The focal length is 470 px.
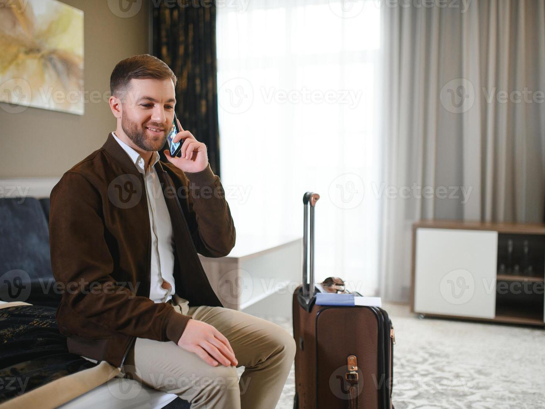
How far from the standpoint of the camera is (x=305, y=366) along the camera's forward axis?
68.3 inches

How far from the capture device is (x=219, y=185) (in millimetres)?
1526

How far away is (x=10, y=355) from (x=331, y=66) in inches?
133

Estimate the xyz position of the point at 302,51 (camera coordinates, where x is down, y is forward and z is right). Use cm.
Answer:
(-132, 406, 26)

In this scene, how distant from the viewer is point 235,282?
2.36 metres

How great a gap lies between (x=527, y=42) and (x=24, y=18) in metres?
3.54

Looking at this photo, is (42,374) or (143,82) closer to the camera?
(42,374)

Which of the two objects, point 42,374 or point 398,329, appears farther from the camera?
point 398,329

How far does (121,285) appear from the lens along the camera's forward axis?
1.24 m

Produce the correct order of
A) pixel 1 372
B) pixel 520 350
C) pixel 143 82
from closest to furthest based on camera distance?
pixel 1 372 < pixel 143 82 < pixel 520 350

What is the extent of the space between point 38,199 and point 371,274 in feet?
8.48

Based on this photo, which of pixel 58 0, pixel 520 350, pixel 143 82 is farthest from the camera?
pixel 58 0

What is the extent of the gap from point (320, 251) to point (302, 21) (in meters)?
1.98

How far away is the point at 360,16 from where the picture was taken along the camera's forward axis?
12.8 feet

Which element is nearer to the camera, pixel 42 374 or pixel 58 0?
pixel 42 374

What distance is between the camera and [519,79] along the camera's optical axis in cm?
355

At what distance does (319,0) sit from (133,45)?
5.58 ft

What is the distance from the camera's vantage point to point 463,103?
368 cm

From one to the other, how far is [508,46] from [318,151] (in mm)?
1623

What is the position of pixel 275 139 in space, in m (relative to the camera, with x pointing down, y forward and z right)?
(-0.58, 4.17, 0.03)

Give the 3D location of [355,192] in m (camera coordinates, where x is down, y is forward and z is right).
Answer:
(-0.10, 3.95, 0.69)

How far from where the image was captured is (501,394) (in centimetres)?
214

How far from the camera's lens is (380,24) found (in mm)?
3837
